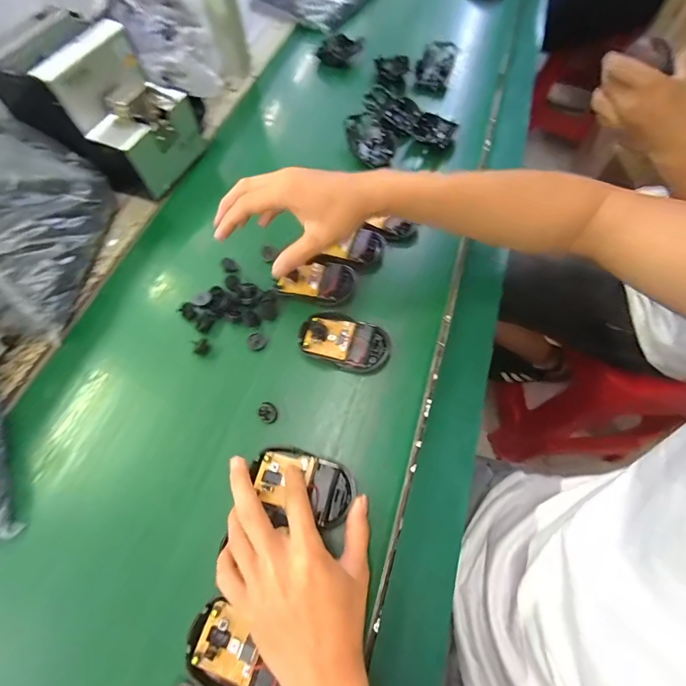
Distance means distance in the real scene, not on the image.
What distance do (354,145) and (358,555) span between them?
1.620 ft

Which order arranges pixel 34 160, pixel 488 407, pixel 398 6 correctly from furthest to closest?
pixel 488 407 > pixel 398 6 > pixel 34 160

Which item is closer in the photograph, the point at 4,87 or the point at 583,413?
the point at 4,87

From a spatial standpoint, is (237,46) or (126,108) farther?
(237,46)

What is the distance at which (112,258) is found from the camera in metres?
0.447

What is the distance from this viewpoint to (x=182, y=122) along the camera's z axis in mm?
468

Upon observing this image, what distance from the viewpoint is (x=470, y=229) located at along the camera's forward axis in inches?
13.93

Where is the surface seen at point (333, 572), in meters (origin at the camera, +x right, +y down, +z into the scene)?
(-0.006, 0.162, 0.250)

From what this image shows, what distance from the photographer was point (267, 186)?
1.032 feet

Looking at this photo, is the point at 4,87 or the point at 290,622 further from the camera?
the point at 4,87

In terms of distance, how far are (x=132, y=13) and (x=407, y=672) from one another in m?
0.904

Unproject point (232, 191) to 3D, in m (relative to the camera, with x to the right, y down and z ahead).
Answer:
(-0.107, -0.148, 0.346)

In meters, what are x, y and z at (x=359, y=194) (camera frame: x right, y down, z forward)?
(0.015, -0.135, 0.323)

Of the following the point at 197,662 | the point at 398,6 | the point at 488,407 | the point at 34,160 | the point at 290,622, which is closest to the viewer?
the point at 290,622

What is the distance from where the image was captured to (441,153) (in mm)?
530

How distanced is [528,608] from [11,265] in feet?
2.033

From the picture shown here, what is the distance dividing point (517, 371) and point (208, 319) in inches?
31.71

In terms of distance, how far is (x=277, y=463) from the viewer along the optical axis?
326mm

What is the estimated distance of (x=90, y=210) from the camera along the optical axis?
426 mm

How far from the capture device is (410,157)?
1.714ft

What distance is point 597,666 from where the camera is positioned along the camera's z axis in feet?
0.754

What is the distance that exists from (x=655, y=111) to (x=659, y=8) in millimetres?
1478

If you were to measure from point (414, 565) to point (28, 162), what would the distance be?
1.920 ft
